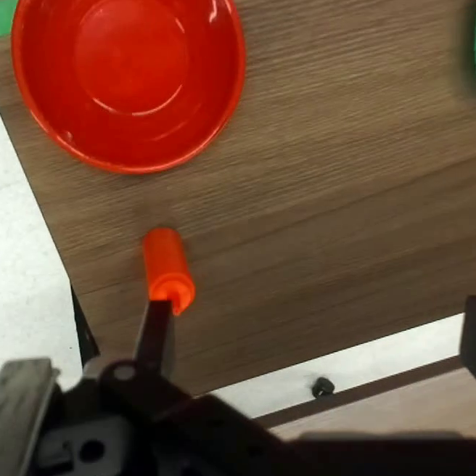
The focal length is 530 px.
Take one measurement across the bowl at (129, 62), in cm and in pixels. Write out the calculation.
True size ≈ 15.3 cm
Edge pixels: (18, 86), (241, 86)
Size in pixels = 241 − 18 = 223 px
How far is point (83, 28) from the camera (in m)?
0.398
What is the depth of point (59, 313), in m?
1.237
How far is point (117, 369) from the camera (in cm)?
11.4
